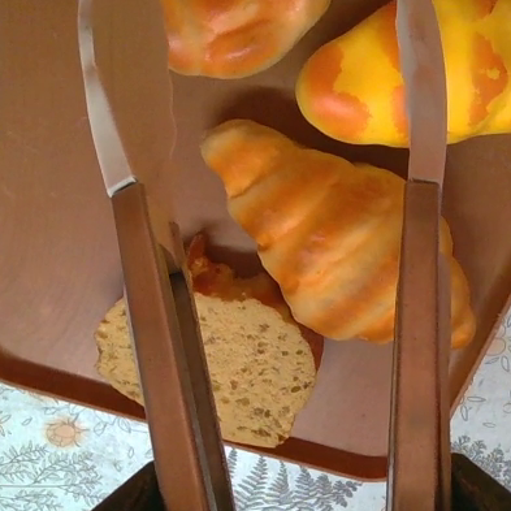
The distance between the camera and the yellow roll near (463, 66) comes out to 7 in.
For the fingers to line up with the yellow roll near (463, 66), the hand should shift 2 in right.
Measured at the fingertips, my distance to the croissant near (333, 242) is 5 in.
